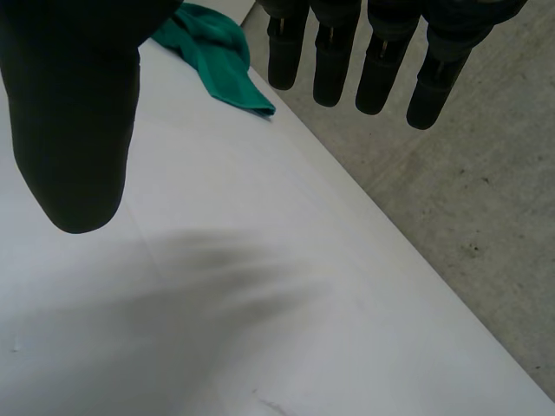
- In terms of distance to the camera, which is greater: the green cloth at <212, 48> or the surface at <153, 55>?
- the green cloth at <212, 48>
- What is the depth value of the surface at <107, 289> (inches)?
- 7.0 in
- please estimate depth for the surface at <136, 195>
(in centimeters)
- 24.5 cm
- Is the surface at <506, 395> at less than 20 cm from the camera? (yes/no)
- no
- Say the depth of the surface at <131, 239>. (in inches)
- 8.3 in
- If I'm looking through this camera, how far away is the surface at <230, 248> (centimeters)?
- 26.8 cm
